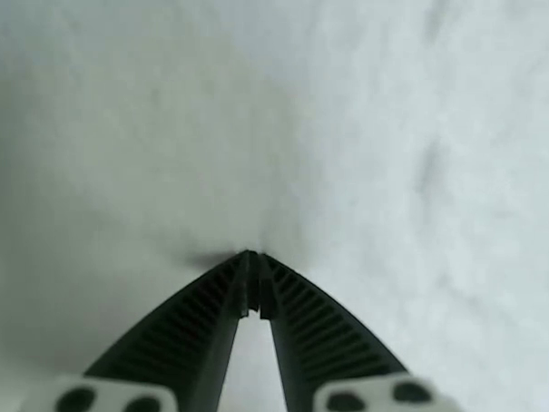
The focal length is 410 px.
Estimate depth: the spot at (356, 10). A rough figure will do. Roughly 13cm.
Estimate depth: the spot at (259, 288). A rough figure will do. Roughly 11cm.
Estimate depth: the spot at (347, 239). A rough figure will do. Roughly 15cm.
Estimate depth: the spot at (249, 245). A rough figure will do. Roughly 15cm.
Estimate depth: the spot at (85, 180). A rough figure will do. Roughly 14cm.
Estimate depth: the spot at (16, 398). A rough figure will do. Roughly 15cm.
